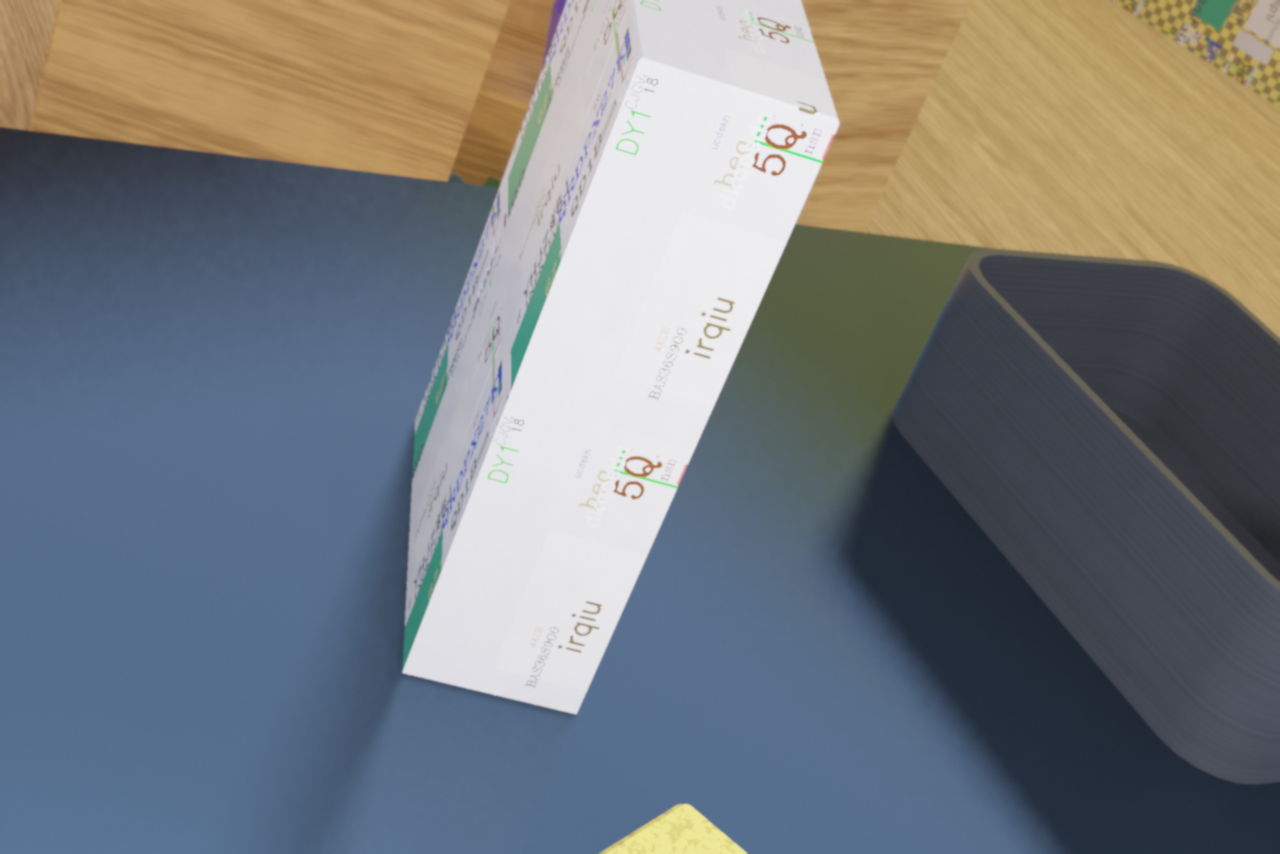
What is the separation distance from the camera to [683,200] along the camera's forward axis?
0.604 metres

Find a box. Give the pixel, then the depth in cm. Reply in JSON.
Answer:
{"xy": [601, 328], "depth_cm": 62.5}

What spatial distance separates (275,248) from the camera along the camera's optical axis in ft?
2.891

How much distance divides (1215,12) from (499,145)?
1856 millimetres

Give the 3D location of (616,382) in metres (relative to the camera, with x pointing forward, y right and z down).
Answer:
(0.635, -0.007, -0.013)

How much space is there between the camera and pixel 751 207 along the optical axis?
0.607 m

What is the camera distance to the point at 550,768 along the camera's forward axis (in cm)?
67.8

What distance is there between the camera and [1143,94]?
11.484ft

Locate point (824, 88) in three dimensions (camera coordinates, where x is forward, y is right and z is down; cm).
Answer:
(61.0, 5.1, -9.4)

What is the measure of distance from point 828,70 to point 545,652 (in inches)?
53.77

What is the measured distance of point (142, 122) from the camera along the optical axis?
2107 mm

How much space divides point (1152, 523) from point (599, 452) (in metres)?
0.266

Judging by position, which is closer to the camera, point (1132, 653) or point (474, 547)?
point (474, 547)

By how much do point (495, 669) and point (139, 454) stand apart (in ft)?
0.483

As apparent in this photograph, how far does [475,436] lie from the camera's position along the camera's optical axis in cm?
67.4

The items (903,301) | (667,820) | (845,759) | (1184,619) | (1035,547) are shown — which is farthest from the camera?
(903,301)

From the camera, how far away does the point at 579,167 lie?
62.3cm

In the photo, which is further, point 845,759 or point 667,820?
point 845,759
